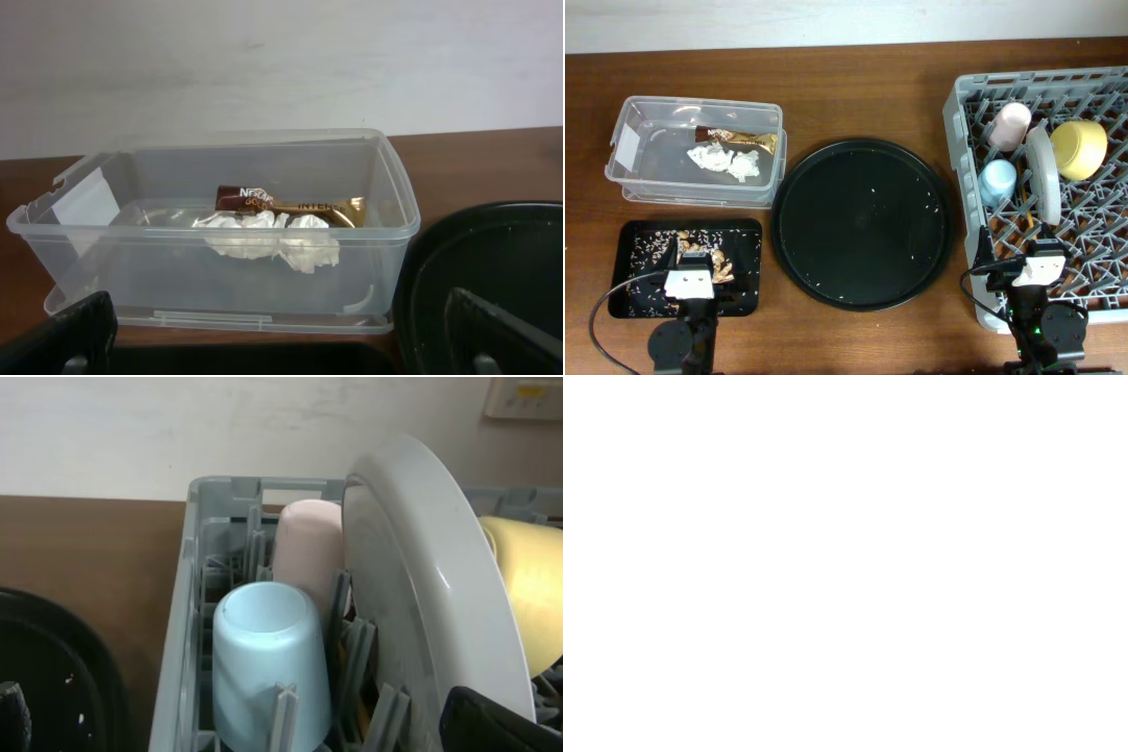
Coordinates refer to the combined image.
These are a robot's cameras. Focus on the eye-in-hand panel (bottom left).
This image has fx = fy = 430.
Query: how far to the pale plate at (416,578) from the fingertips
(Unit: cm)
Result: 8.9 cm.
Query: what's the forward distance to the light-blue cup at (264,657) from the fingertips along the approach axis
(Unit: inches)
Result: 3.8 in.
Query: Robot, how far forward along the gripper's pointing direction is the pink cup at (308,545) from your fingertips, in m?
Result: 0.220 m.
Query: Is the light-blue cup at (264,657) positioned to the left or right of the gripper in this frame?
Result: Right.
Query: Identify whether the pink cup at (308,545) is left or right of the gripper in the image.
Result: Right.
